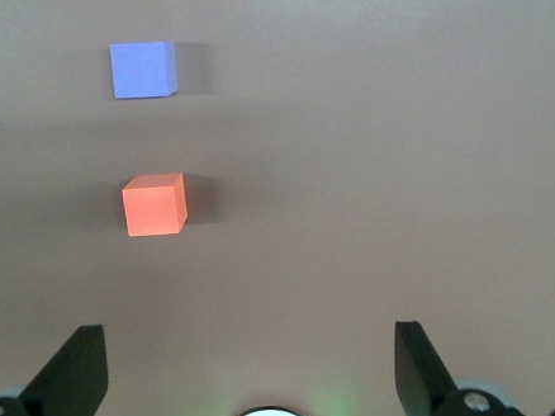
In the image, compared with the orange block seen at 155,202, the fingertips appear lower.
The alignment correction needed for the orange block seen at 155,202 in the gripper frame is 13.9 cm to the left and 4.9 cm down.
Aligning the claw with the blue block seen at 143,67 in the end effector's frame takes 14.3 cm to the left and 11.0 cm up.
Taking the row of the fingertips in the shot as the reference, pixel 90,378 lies below it.
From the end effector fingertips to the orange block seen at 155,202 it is 44.8 cm.
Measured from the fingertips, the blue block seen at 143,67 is 44.4 cm away.
